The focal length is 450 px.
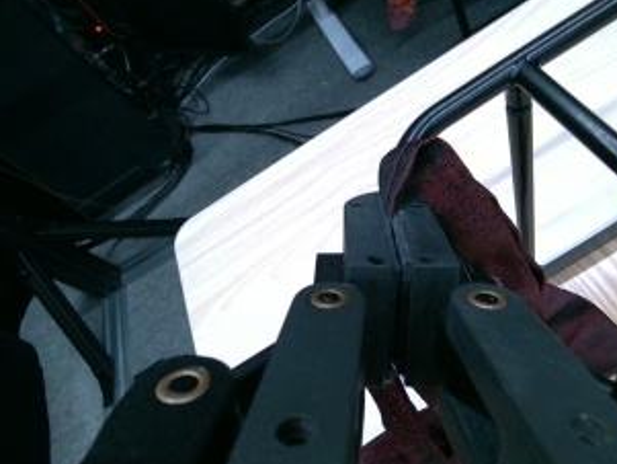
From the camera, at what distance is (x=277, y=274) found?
0.364m

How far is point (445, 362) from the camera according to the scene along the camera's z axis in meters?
0.080

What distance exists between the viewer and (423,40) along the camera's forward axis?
1.321 meters

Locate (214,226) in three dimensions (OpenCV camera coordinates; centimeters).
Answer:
(-8.6, -0.5, 42.3)

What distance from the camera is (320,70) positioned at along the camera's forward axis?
4.794ft

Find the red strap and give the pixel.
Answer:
(476,216)

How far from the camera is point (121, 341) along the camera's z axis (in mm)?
1250

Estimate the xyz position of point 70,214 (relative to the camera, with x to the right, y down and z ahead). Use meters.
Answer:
(-0.665, -0.049, 1.323)

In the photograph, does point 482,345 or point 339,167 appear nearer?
point 482,345

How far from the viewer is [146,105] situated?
148.5 cm

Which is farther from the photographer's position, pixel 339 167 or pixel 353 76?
pixel 353 76

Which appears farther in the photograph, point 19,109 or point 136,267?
point 136,267

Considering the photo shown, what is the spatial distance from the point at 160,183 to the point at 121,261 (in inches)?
10.80

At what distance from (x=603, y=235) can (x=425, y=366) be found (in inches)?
8.42

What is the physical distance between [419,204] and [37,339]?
1.532m

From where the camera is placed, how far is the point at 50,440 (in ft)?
3.666

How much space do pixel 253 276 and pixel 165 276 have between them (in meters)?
1.002

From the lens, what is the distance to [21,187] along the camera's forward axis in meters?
1.211
